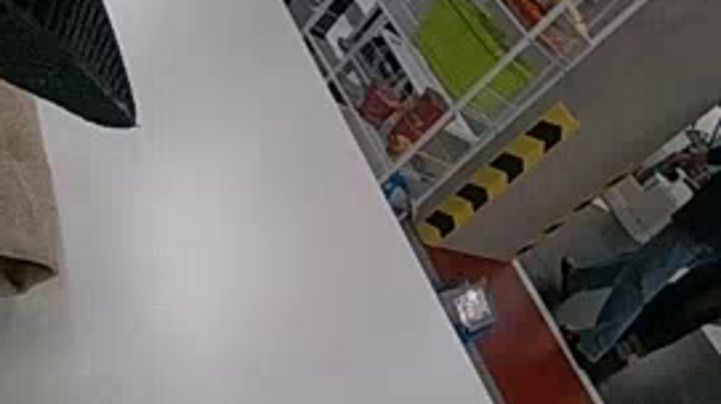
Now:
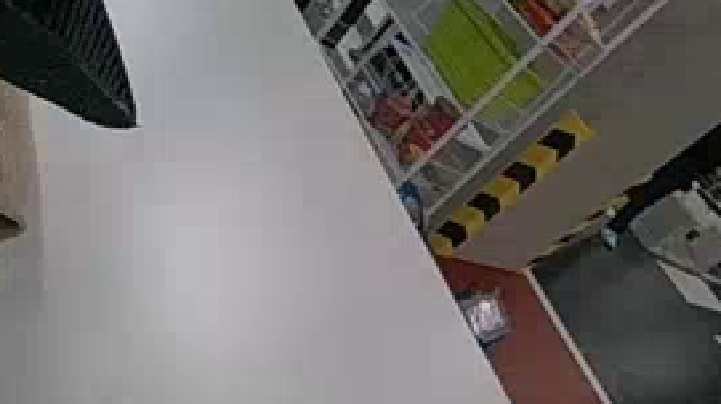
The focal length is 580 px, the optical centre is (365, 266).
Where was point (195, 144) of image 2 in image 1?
[186, 147]
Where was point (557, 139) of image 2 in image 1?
[544, 131]
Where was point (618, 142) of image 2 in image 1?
[604, 133]
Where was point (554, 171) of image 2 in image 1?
[541, 162]
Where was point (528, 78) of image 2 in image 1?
[514, 70]
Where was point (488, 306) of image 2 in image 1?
[475, 296]
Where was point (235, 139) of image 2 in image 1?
[224, 140]
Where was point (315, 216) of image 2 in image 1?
[302, 215]
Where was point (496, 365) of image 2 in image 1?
[482, 353]
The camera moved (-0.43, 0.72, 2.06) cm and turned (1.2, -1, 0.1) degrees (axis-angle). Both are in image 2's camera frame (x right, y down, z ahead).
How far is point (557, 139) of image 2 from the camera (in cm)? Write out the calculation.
Same point in image 1: (544, 131)
Lens distortion: small
Corrected for the turn = (544, 131) rotated by (-1.2, 1, -0.1) degrees = (554, 143)
Disparity in y = 143 - 139 = 4 px, too small to triangulate
Depth ≈ 220.5 cm
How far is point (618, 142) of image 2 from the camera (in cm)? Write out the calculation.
Same point in image 1: (604, 133)
Lens distortion: small
Corrected for the turn = (604, 133) rotated by (-1.2, 1, -0.1) degrees = (615, 144)
Disparity in x = 615 - 618 = -3 px, too small to triangulate
Depth ≈ 233.7 cm
